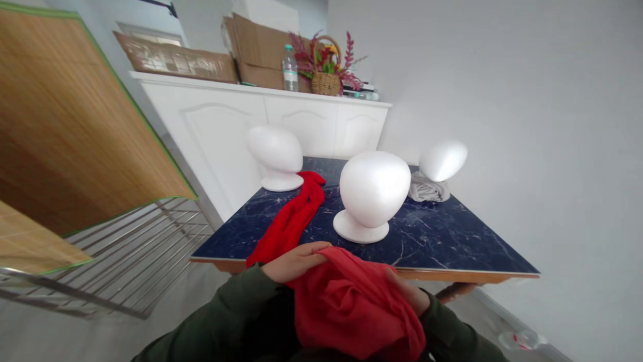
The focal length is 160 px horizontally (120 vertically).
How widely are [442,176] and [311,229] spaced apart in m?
0.524

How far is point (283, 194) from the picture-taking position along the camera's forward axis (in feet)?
2.083

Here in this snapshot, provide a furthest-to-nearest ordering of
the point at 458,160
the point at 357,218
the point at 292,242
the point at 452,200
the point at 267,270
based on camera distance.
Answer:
1. the point at 452,200
2. the point at 458,160
3. the point at 292,242
4. the point at 357,218
5. the point at 267,270

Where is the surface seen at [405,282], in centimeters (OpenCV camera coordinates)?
(12.2, 19.5, 21.0)

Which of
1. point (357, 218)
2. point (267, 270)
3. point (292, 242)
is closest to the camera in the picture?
point (267, 270)

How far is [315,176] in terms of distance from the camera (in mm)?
730

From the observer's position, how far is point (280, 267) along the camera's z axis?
0.793 ft

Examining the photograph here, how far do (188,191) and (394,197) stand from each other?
1.052 metres

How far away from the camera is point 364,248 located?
39.0 cm

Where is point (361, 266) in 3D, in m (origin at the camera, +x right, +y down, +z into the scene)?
(0.060, 0.170, 0.229)

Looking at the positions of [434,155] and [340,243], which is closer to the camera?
[340,243]

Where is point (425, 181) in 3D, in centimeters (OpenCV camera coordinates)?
(41.8, 0.1, 59.8)

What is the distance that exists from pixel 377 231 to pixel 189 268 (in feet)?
4.857

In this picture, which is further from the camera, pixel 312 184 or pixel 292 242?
pixel 312 184

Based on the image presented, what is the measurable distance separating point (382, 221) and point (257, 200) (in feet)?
1.432

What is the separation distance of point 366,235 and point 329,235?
0.101m

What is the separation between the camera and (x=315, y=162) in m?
0.938

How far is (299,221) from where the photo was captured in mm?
473

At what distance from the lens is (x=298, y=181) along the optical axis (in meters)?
0.675

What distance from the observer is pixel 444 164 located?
537 mm

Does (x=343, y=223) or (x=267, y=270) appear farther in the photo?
(x=343, y=223)

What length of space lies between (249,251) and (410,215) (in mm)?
484

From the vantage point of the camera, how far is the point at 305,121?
0.945 meters
